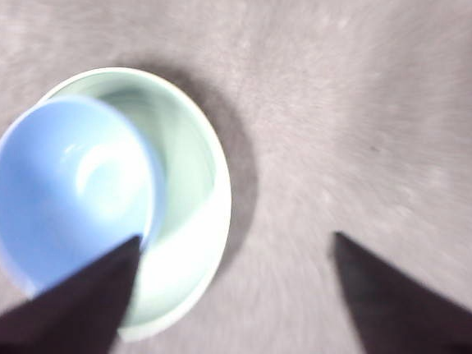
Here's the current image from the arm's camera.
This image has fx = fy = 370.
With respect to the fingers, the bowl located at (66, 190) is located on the left.
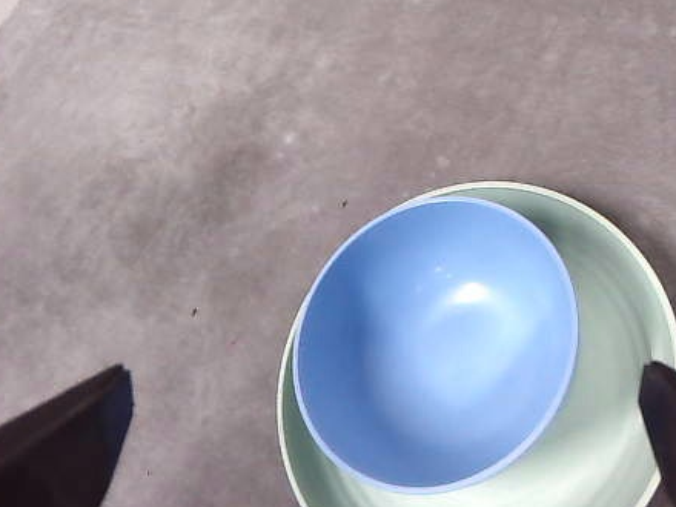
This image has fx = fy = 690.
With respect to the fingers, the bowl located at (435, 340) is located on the right.
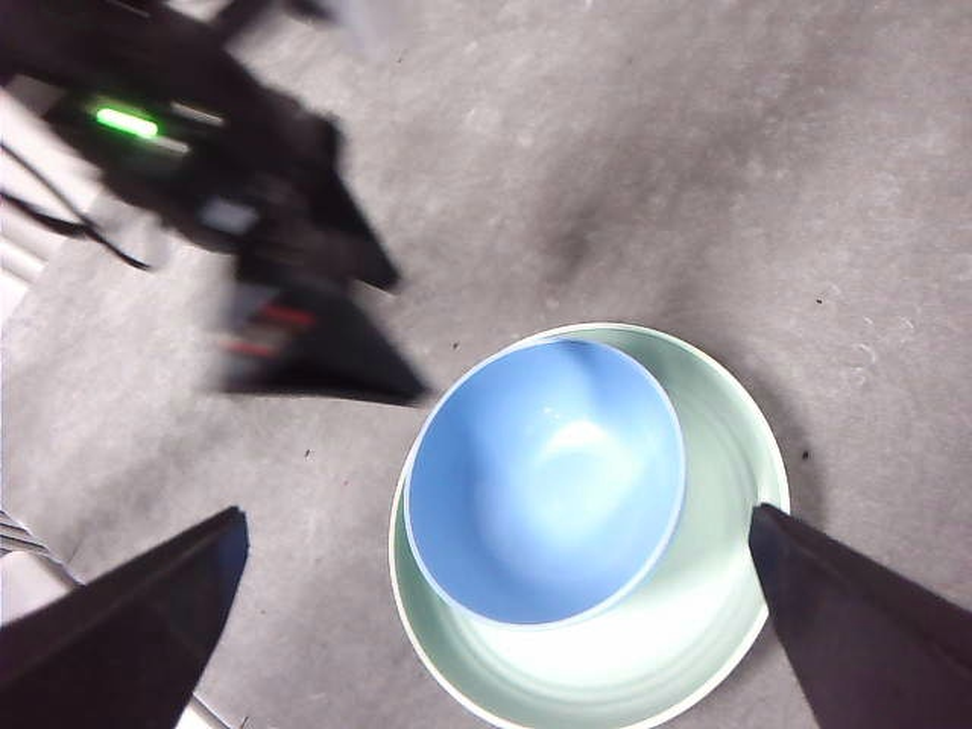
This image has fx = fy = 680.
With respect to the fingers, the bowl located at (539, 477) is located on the right.
